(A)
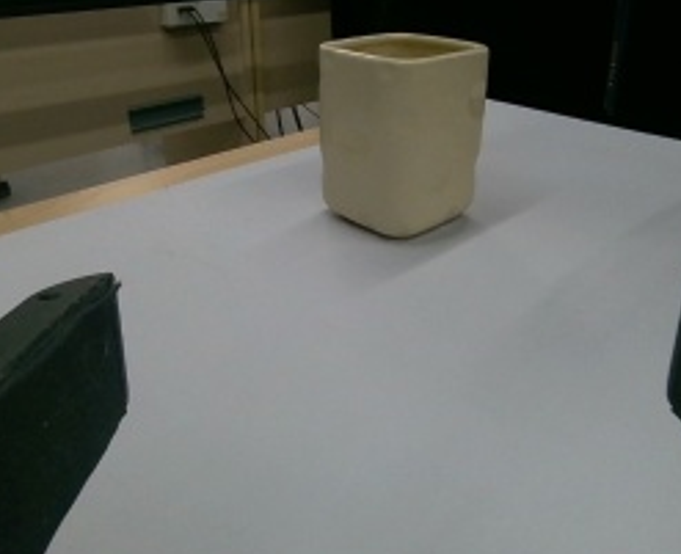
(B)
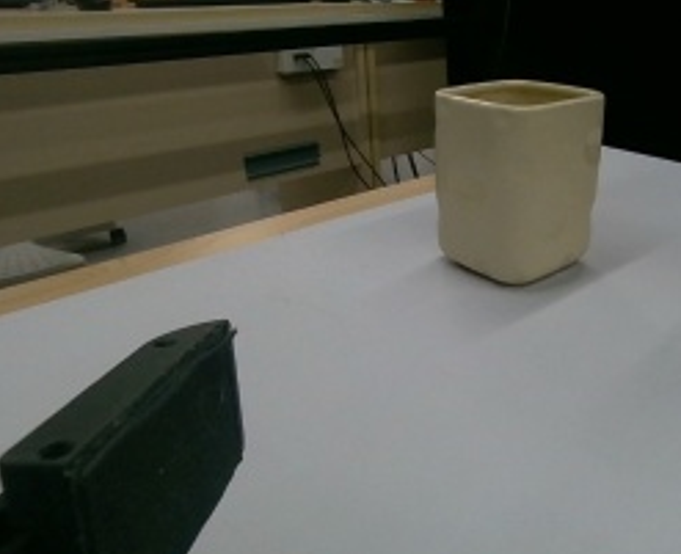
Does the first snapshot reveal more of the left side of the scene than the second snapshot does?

no

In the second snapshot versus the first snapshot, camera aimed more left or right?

left

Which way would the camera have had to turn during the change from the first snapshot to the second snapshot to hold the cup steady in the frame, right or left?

right

